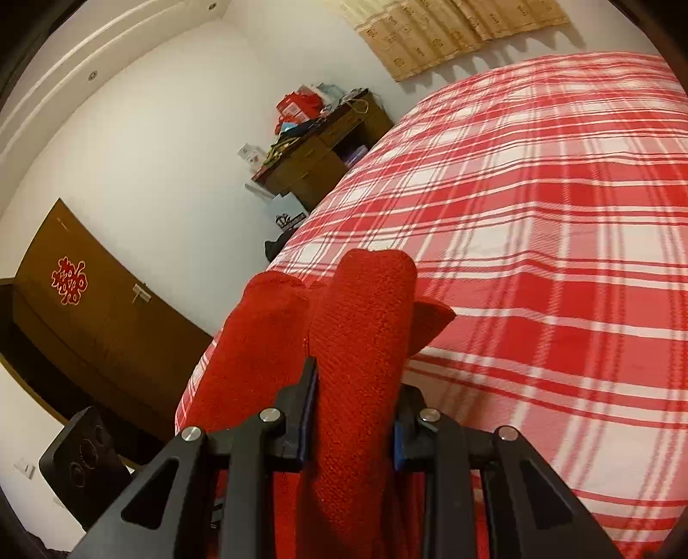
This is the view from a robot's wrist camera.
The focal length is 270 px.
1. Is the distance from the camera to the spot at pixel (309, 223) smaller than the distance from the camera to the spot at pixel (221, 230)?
Yes.
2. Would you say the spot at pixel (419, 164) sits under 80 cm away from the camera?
Yes.
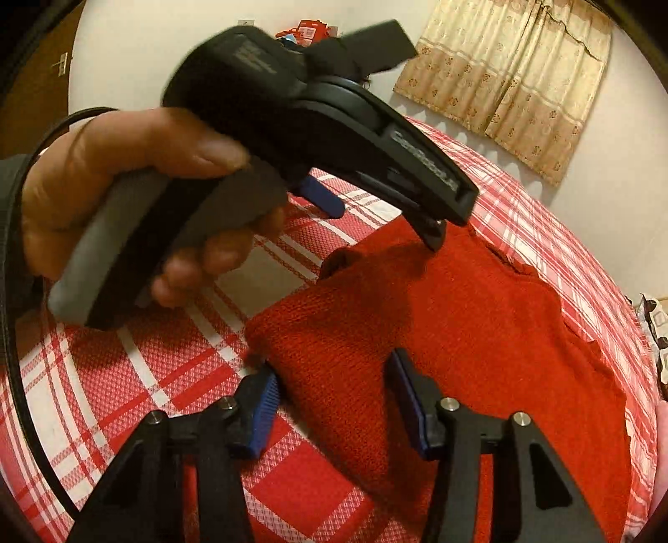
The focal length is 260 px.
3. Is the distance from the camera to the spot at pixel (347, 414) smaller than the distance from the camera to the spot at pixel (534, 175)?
Yes.
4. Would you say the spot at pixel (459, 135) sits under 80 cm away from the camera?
No.
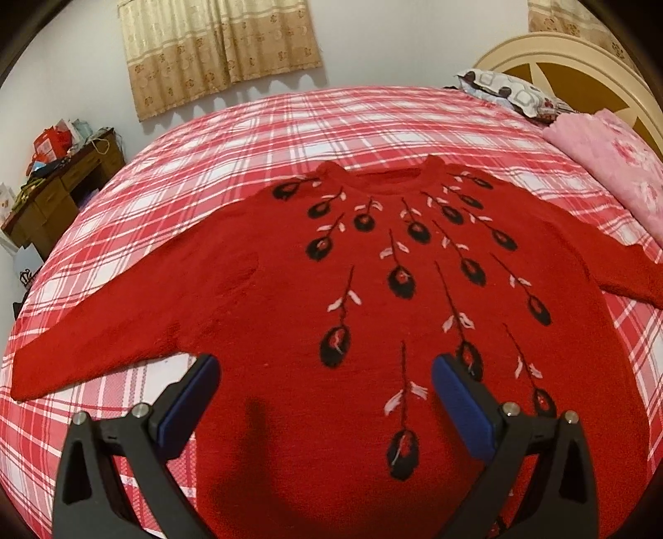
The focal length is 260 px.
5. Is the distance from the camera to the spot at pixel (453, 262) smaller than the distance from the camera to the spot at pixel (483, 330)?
No.
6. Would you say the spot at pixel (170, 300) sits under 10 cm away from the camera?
No.
